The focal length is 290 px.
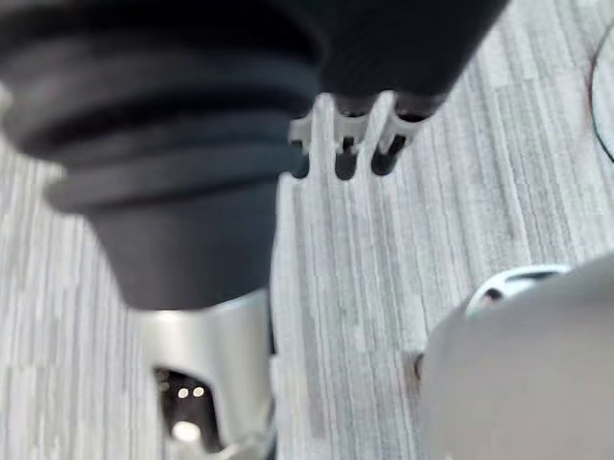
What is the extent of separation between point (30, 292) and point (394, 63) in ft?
3.985

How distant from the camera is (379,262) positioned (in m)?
0.558

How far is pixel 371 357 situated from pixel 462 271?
222 mm

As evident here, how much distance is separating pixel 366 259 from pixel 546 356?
43.3 centimetres

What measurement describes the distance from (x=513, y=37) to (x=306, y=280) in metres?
0.634

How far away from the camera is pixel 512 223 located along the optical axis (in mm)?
484

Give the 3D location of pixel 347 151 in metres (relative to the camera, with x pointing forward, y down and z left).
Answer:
(0.141, -0.044, -0.024)

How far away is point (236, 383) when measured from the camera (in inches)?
3.32

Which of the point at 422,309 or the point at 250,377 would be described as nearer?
the point at 250,377

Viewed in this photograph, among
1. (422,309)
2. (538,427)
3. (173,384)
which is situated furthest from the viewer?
(422,309)

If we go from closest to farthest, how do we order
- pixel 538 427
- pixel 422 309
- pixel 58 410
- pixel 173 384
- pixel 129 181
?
1. pixel 129 181
2. pixel 173 384
3. pixel 538 427
4. pixel 422 309
5. pixel 58 410

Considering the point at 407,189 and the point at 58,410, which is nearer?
the point at 407,189

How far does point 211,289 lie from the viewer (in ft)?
0.256

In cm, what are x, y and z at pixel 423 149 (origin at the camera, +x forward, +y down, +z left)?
(57.5, -18.4, -25.0)

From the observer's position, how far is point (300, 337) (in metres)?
0.590

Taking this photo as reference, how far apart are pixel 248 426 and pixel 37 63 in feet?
0.351

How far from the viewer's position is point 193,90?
0.140ft

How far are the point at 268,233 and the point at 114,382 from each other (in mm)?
854

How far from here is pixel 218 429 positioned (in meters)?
0.083

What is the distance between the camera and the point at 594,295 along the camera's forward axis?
0.421 ft

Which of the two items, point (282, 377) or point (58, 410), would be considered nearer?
point (282, 377)

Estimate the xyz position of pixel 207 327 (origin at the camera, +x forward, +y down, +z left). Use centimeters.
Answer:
(8.1, 2.4, 2.6)

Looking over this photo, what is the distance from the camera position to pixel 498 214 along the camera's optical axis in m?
0.495
